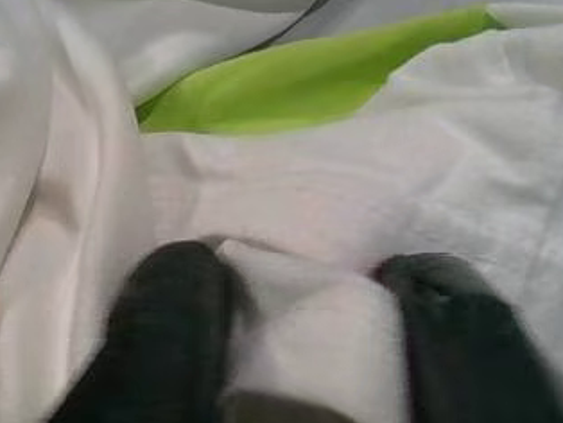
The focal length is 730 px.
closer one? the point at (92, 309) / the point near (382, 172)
the point at (92, 309)
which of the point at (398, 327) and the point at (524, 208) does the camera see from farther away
the point at (524, 208)
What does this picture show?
Two dark gripper fingers reach over rumpled white cloth, with a strip of lime-green material behind them.
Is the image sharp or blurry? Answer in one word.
Blurry
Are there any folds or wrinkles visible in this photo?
Yes, folds and wrinkles are visible.
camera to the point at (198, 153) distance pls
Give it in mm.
130 millimetres
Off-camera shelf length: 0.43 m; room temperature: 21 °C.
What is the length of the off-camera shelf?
0.43 m
